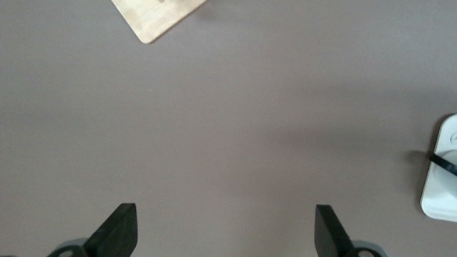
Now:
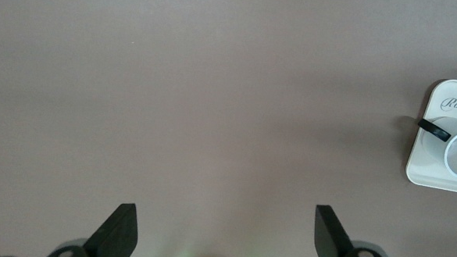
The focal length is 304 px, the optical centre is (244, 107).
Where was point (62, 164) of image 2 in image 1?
[81, 208]
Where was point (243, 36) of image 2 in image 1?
[255, 80]
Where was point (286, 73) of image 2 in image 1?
[297, 113]
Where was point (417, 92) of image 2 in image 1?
[426, 127]
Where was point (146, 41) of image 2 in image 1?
[162, 88]
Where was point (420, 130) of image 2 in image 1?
[432, 164]
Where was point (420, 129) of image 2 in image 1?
[432, 163]
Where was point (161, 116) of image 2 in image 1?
[178, 159]
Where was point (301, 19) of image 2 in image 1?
[309, 62]
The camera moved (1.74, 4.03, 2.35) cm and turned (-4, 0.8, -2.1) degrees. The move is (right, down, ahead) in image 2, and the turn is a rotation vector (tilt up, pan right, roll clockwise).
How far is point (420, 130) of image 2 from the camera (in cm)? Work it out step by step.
Match in image 1: (432, 164)
Lens distortion: small
With the camera's turn undone = (432, 164) rotated by (4, -0.8, 2.1) degrees = (422, 149)
Shift in y = 149 − 130 = 19 px
Pixels from centre = 149 − 107 = 42 px
Depth = (focal length × move down − pixels from centre × move ahead) / shift = (304 × 4.03 − 42 × 2.35) / 19 = (1225.12 − 98.7) / 19 = 1126.42 / 19 = 59.3 cm
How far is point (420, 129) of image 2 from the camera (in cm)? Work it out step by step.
Match in image 1: (432, 163)
Lens distortion: small
With the camera's turn undone = (432, 163) rotated by (4, -0.8, 2.1) degrees = (422, 148)
Shift in y = 148 − 129 = 19 px
Pixels from centre = 148 − 107 = 41 px
Depth = (focal length × move down − pixels from centre × move ahead) / shift = (304 × 4.03 − 41 × 2.35) / 19 = (1225.12 − 96.35) / 19 = 1128.77 / 19 = 59.4 cm
